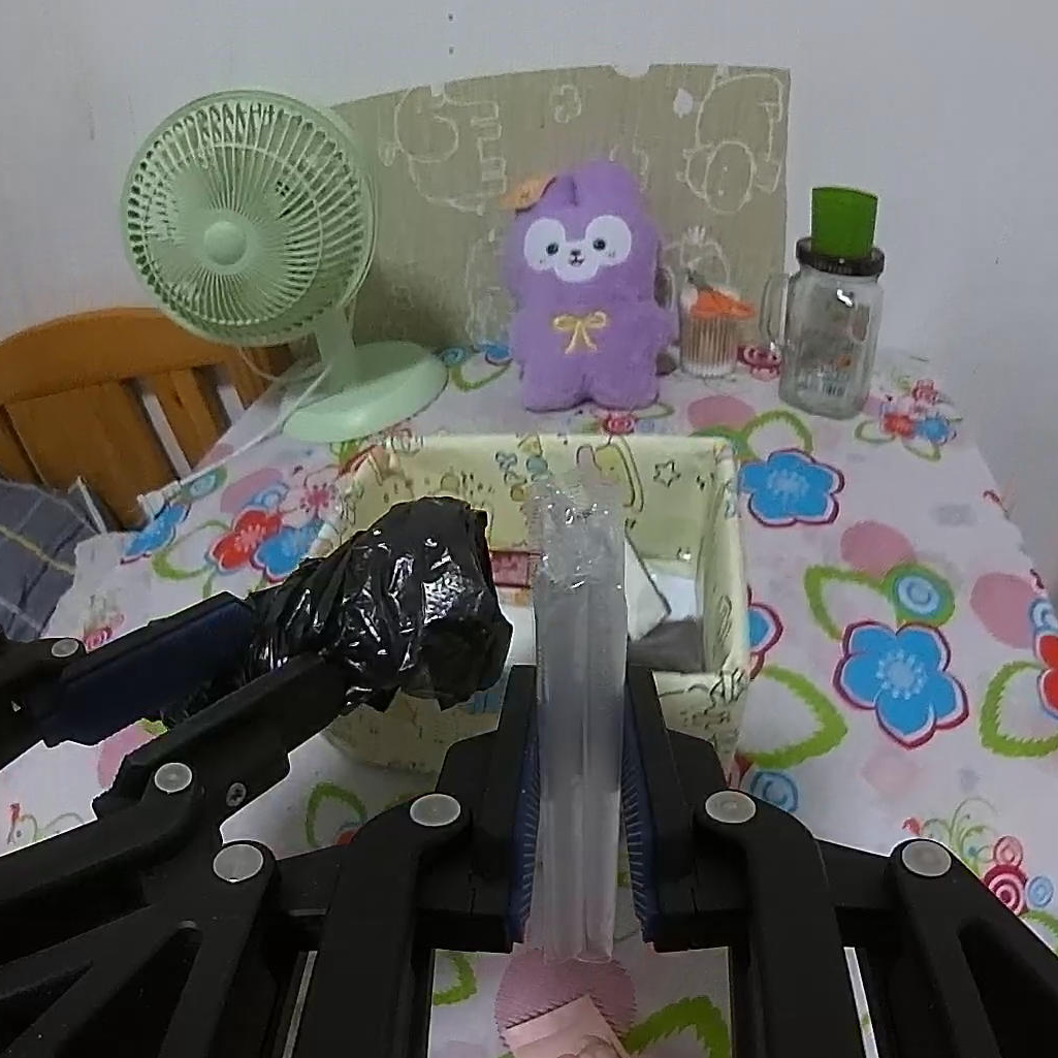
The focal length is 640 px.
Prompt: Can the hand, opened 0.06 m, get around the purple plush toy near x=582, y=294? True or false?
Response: false

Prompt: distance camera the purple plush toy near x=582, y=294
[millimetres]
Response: 490 mm

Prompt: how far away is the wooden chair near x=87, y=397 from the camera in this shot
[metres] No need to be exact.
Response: 0.74 m

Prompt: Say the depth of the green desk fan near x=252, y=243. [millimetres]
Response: 377 mm

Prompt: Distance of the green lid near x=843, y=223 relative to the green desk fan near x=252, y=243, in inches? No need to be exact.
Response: 17 in

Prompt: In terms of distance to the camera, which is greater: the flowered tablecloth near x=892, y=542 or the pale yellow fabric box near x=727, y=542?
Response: the flowered tablecloth

